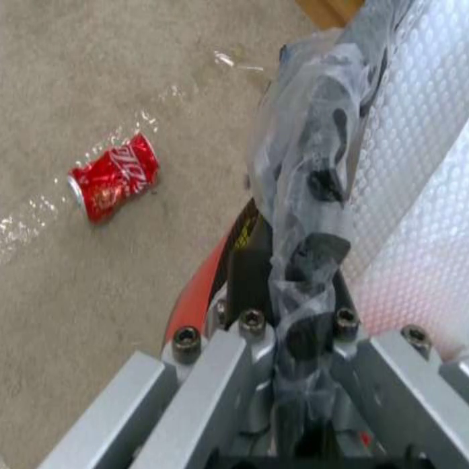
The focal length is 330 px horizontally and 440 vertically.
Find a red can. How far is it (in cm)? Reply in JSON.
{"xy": [114, 175], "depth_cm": 48.7}
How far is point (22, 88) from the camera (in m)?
0.521
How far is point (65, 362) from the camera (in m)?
0.425
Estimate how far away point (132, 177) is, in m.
0.504
